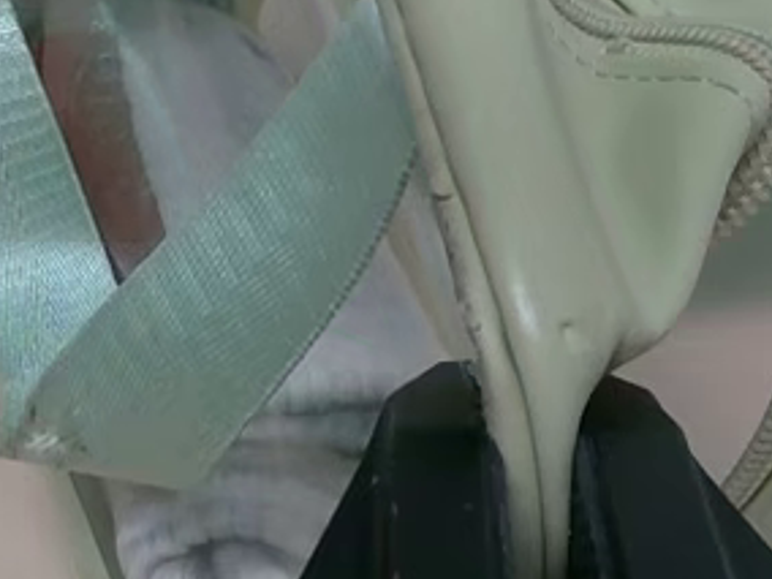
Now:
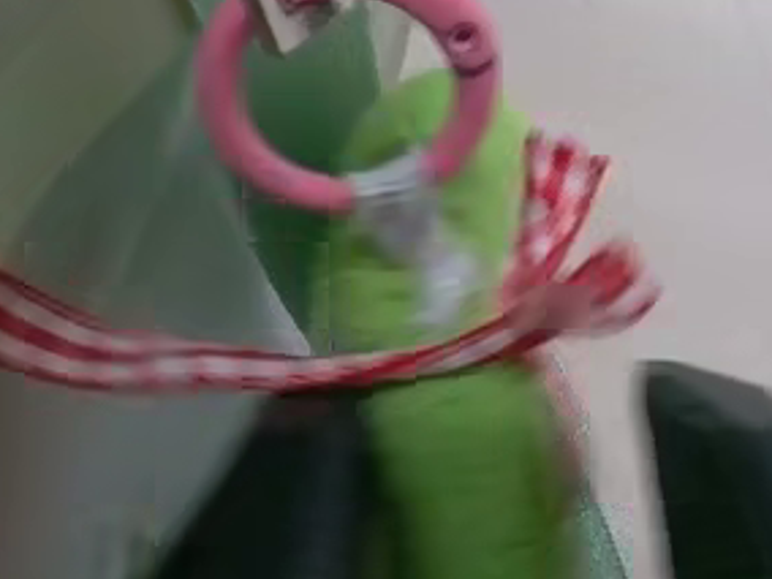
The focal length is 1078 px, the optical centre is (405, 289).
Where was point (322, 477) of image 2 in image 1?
on the gripper
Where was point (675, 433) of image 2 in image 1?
on the gripper
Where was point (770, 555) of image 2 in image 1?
on the gripper
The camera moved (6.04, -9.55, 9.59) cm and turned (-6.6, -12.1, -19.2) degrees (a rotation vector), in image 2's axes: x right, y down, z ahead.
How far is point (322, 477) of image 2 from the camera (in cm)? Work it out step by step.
Match in image 1: it moves with the camera, so can't triangulate
Depth by eye ≈ 7.6 cm
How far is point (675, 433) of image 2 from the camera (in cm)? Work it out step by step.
Match in image 1: it moves with the camera, so can't triangulate
Depth by eye ≈ 8.6 cm
